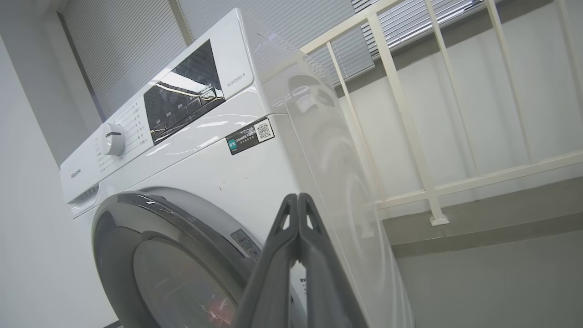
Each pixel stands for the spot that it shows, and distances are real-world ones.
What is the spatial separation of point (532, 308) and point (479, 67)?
79.3 cm

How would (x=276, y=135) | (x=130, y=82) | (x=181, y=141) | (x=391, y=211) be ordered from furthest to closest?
1. (x=130, y=82)
2. (x=391, y=211)
3. (x=181, y=141)
4. (x=276, y=135)

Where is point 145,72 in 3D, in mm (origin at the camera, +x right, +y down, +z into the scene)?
(-915, -583, 1385)

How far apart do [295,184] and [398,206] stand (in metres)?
0.953

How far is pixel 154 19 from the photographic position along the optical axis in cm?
126.9

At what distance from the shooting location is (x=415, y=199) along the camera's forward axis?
959 mm

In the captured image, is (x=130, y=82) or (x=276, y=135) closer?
(x=276, y=135)

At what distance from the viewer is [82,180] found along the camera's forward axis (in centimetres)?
46.1

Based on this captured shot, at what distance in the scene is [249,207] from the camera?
28.0cm

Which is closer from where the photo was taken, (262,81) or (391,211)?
(262,81)

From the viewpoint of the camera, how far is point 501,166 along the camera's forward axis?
0.846 meters

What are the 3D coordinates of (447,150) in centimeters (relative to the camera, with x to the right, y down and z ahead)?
(65.0, -6.1, 90.6)

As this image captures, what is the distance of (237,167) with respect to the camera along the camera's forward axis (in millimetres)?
280

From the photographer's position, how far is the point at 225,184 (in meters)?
0.291

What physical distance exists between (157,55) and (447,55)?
4.900 feet

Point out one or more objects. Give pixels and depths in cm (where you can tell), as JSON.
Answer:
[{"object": "raised ledge", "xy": [492, 214], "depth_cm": 86.4}, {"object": "white railing", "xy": [410, 136]}, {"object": "machine", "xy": [255, 173], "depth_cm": 27.0}]

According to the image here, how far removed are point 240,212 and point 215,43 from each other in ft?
0.713

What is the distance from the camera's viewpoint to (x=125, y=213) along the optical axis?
329 millimetres
